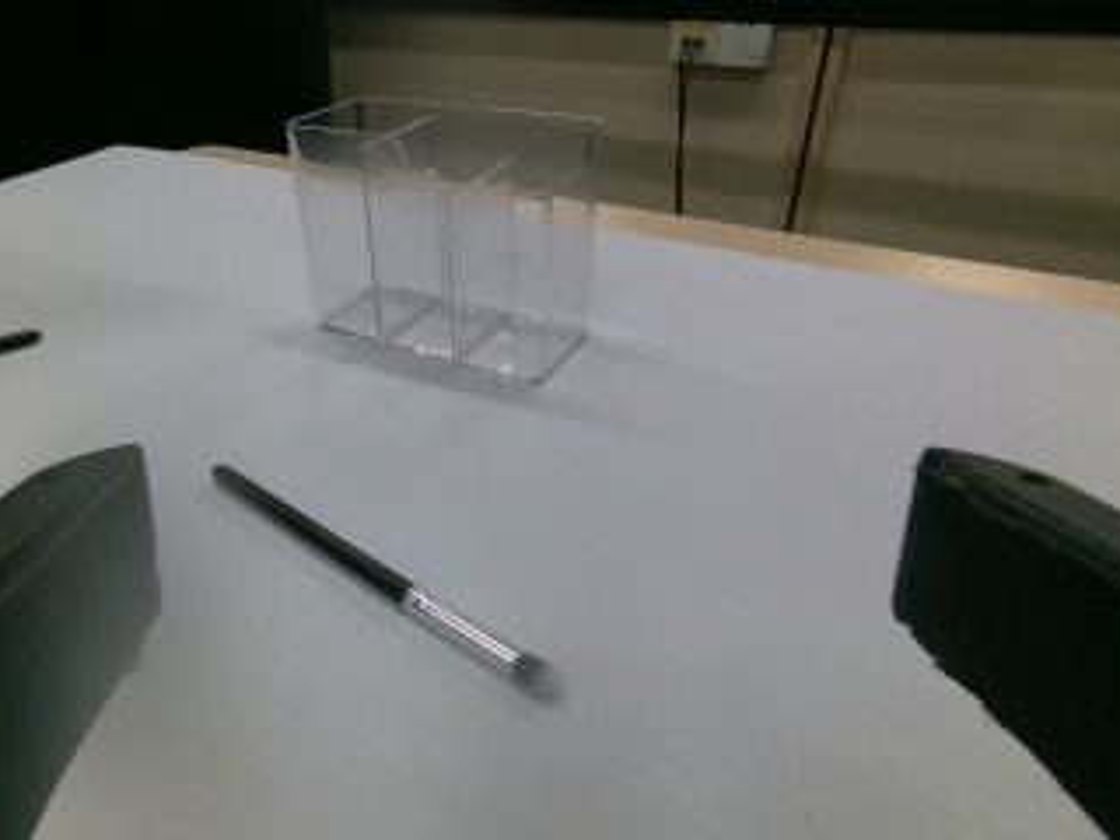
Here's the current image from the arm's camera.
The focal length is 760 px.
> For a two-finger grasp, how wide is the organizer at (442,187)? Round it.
13 centimeters.
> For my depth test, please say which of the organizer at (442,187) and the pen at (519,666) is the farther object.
The organizer.
